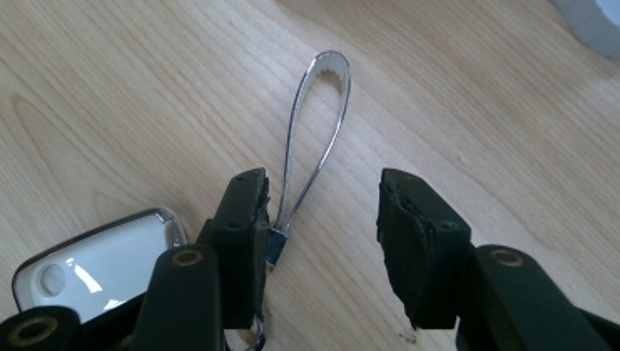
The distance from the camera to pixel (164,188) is 153 mm.
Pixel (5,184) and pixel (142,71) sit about 77 mm from each other.
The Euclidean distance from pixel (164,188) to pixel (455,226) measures 121 mm.
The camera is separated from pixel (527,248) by 154 mm.
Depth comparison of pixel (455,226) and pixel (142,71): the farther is pixel (142,71).
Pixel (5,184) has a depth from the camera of 152 mm.
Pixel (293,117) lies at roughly 156 mm from the camera.
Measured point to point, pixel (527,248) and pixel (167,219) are 148 mm apart.
